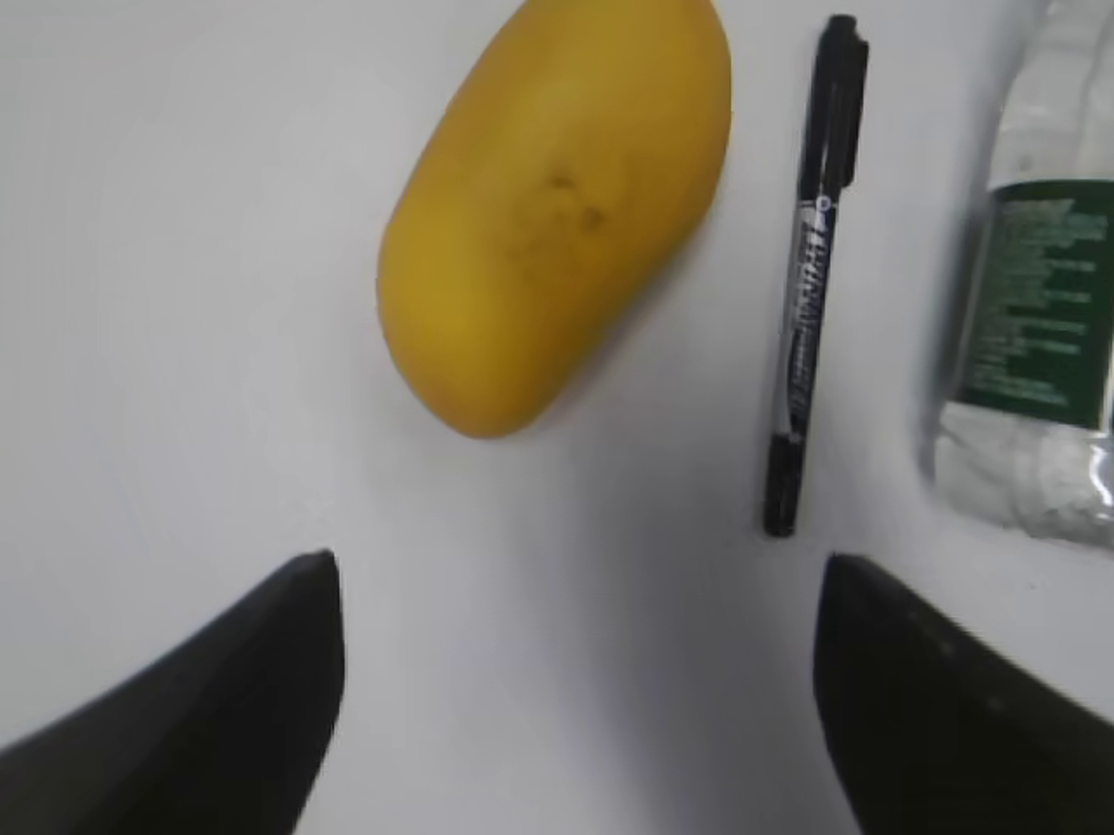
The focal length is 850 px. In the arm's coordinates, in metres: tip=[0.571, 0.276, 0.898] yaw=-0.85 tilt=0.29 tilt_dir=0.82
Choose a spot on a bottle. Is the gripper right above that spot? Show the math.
Bottle: pixel (1027, 421)
Going straight down, the gripper lands at: (580, 467)
Error right in the picture ≈ 0.099 m
Error up in the picture ≈ 0.019 m
Picture right, in the arm's axes = (cos(yaw), sin(yaw)) = (cos(-0.85), sin(-0.85)) = (0.660, -0.751)
Picture up, in the arm's axes = (-sin(yaw), cos(yaw)) = (0.751, 0.660)
Move = error right × picture right + error up × picture up = 0.099 × (0.660, -0.751) + 0.019 × (0.751, 0.660) = (0.080, -0.062) m
Goal = tip + move = (0.571, 0.276) + (0.080, -0.062) = (0.651, 0.214) m
Distance to move = √(0.080² + (-0.062)²) = 0.101 m
Lined up (within 0.02 m)? 0.101 ≥ 0.02, so no
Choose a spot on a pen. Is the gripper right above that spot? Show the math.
Pen: pixel (845, 53)
Going straight down, the gripper lands at: (580, 467)
Error right in the picture ≈ 0.068 m
Error up in the picture ≈ 0.111 m
Picture right, in the arm's axes = (cos(yaw), sin(yaw)) = (cos(-0.85), sin(-0.85)) = (0.660, -0.751)
Picture up, in the arm's axes = (-sin(yaw), cos(yaw)) = (0.751, 0.660)
Move = error right × picture right + error up × picture up = 0.068 × (0.660, -0.751) + 0.111 × (0.751, 0.660) = (0.128, 0.022) m
Goal = tip + move = (0.571, 0.276) + (0.128, 0.022) = (0.699, 0.298) m
Distance to move = √(0.128² + 0.022²) = 0.130 m
Lined up (within 0.02 m)? 0.130 ≥ 0.02, so no
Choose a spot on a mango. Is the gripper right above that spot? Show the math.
Mango: pixel (570, 166)
Going straight down, the gripper lands at: (580, 467)
Error right in the picture ≈ -0.002 m
Error up in the picture ≈ 0.074 m
Picture right, in the arm's axes = (cos(yaw), sin(yaw)) = (cos(-0.85), sin(-0.85)) = (0.660, -0.751)
Picture up, in the arm's axes = (-sin(yaw), cos(yaw)) = (0.751, 0.660)
Move = error right × picture right + error up × picture up = -0.002 × (0.660, -0.751) + 0.074 × (0.751, 0.660) = (0.054, 0.050) m
Goal = tip + move = (0.571, 0.276) + (0.054, 0.050) = (0.625, 0.326) m
Distance to move = √(0.054² + 0.050²) = 0.074 m
Lined up (within 0.02 m)? 0.074 ≥ 0.02, so no
